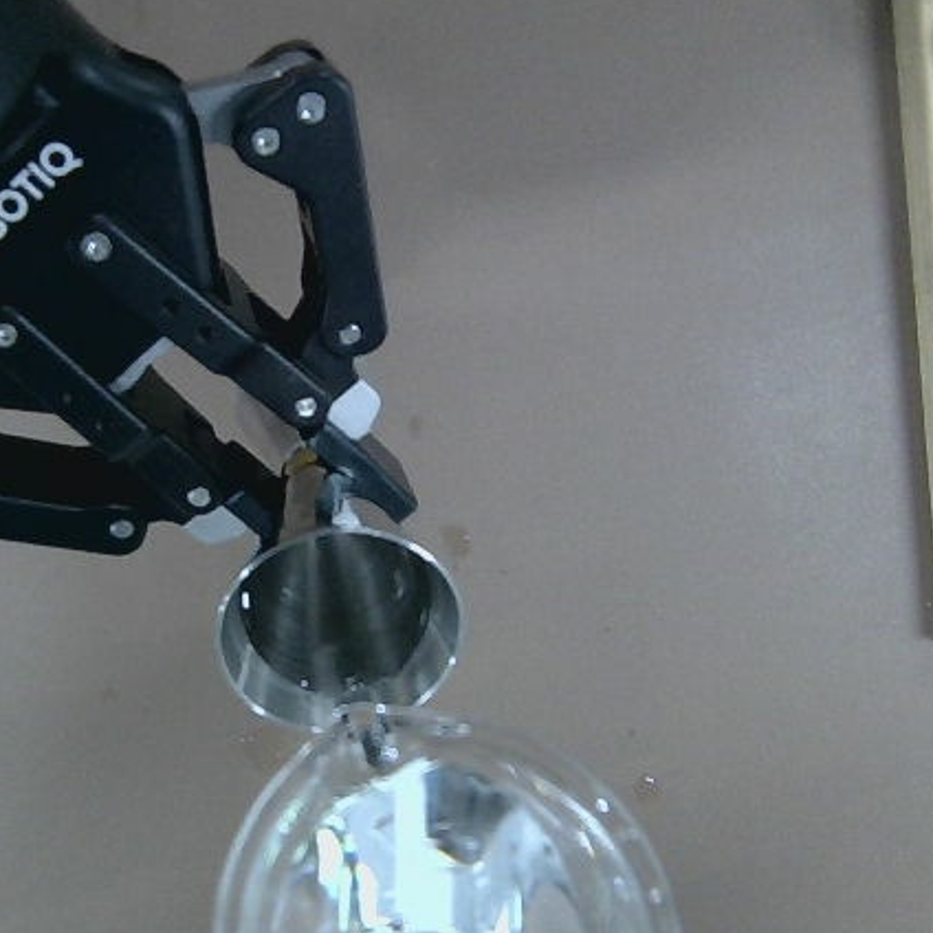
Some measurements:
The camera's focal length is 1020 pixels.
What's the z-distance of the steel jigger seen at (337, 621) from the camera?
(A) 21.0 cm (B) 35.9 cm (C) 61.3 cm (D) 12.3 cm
A
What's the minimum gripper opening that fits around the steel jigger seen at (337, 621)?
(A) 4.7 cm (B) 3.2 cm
A
